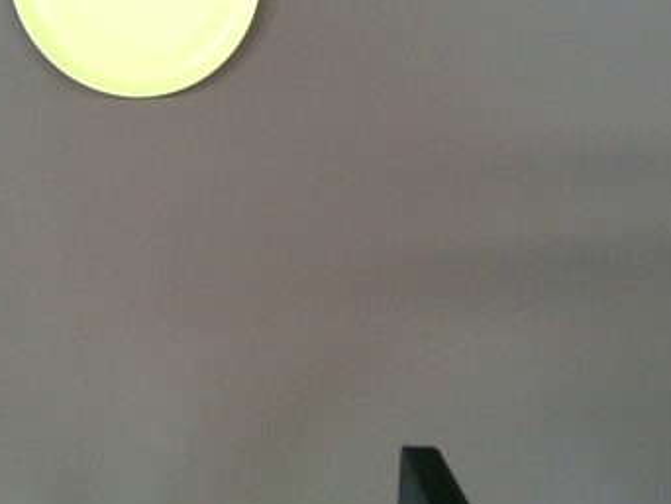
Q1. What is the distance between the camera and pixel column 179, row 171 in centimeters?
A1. about 59.8 cm

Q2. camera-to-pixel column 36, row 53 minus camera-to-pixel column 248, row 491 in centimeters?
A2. about -16.1 cm

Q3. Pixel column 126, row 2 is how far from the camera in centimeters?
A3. about 54.4 cm

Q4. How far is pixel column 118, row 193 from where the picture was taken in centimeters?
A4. about 59.8 cm

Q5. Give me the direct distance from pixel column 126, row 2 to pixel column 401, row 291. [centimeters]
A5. about 32.4 cm

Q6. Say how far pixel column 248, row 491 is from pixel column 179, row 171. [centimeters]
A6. about 30.9 cm

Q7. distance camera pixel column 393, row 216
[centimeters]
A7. about 63.2 cm

